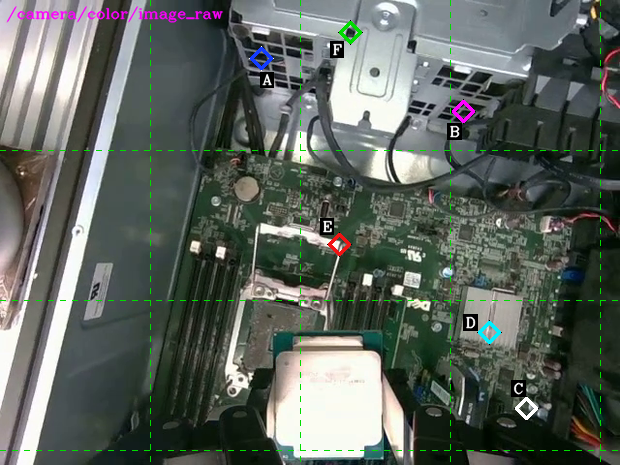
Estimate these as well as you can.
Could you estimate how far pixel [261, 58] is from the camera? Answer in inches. 11.2 inches.
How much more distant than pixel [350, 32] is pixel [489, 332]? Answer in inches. 2.0 inches.
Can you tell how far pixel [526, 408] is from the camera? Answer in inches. 11.8 inches.
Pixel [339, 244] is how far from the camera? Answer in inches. 12.1 inches.
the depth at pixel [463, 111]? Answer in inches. 11.9 inches.
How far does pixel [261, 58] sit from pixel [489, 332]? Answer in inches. 10.7 inches.
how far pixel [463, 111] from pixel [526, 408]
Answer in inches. 9.4 inches.
